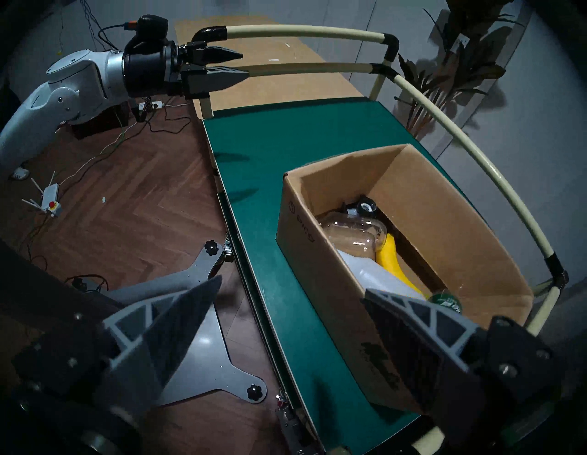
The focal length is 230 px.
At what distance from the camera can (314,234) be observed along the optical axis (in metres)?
0.255

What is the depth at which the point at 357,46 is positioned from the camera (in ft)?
6.757

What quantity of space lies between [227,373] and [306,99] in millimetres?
1081

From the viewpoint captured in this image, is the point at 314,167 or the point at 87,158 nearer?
the point at 314,167

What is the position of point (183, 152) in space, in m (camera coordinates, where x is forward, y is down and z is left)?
(1.556, -0.532, 0.775)

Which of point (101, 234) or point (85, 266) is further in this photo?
point (101, 234)

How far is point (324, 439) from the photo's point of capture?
0.869ft

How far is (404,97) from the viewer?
1627 millimetres

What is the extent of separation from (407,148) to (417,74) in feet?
5.601

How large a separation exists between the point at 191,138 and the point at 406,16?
2.067 meters

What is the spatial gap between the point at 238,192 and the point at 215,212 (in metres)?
0.953

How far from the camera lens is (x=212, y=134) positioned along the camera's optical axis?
0.539 meters

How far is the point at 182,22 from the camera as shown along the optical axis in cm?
121.3

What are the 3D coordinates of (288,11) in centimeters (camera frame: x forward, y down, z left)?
(186.2, -211.8, 1.8)

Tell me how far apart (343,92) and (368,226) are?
660 mm

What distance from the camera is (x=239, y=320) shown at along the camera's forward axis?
104.1 cm

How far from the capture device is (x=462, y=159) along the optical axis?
1604mm

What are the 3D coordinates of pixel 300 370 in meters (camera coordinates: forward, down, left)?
(0.312, 0.212, -0.014)

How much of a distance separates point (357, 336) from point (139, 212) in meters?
1.429

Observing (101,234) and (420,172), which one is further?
(101,234)

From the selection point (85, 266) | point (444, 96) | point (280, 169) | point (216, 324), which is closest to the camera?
point (280, 169)

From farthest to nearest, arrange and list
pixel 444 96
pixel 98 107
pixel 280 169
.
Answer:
1. pixel 444 96
2. pixel 280 169
3. pixel 98 107

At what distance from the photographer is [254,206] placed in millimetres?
446
